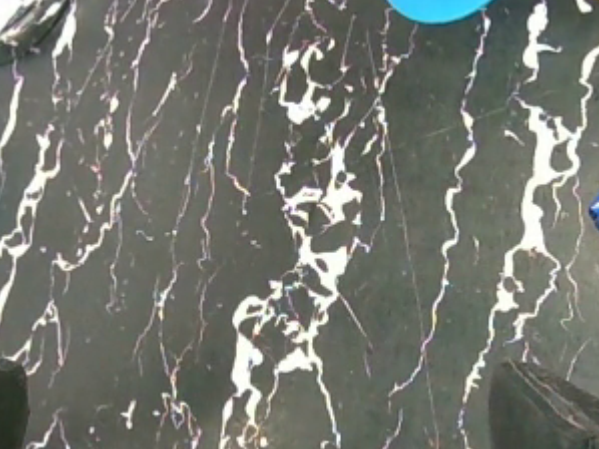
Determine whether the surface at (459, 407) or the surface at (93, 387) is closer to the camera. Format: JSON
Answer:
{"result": "surface at (459, 407)"}
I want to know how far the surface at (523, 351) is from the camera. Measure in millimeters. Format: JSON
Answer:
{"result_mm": 335}
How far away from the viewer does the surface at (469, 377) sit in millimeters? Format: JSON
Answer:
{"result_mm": 345}
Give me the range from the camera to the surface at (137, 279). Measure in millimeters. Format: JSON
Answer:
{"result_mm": 453}
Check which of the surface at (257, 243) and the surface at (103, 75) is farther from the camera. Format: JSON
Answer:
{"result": "surface at (103, 75)"}
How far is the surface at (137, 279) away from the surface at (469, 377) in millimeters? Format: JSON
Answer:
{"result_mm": 203}
